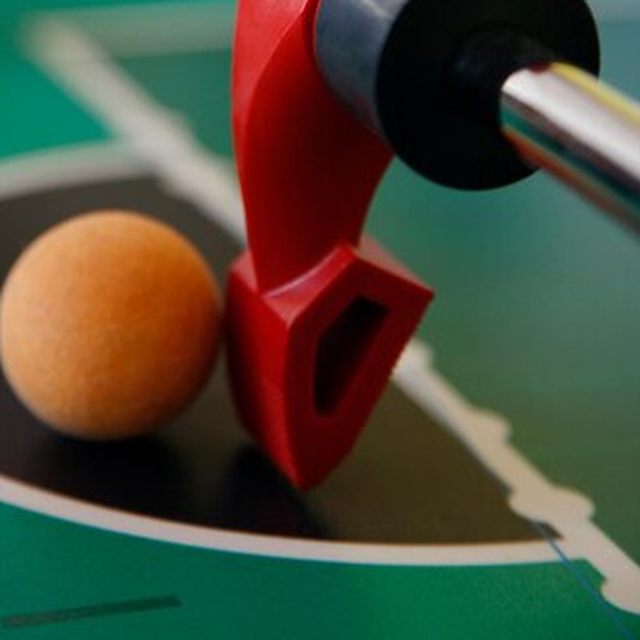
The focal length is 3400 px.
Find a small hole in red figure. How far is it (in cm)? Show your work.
Location: (345, 351)
Opposite edges: (316, 409), (369, 300)
Size in pixels = sqrt((369 - 316)^2 + (409 - 300)^2) = 121 px
Physical size: about 1.9 cm
Distance from the camera = focal length * physical size / size in pixels = 3400 * 1.9 / 121 = 53.4 cm
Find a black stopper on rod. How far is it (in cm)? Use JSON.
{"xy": [445, 43], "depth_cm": 46.2}
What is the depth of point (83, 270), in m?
0.535
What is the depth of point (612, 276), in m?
0.623
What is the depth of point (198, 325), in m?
0.536
